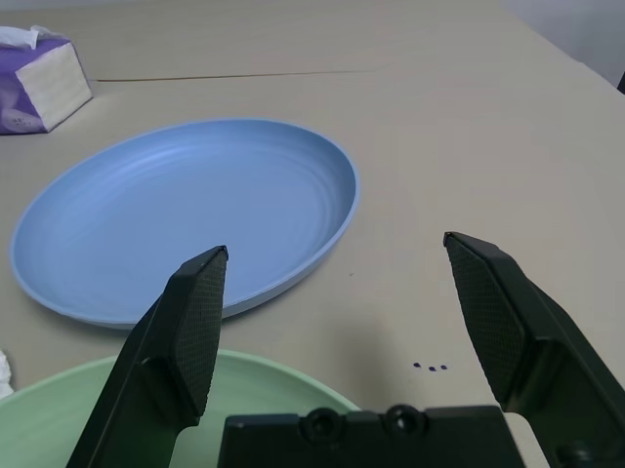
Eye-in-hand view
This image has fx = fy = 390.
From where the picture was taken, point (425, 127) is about 32.3cm away.
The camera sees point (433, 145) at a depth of 29.8cm.
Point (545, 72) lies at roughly 40.9cm from the camera.
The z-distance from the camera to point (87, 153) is 32.6cm.
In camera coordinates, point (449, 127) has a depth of 32.0cm.
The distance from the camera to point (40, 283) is 19.6cm.
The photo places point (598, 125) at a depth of 30.9cm.
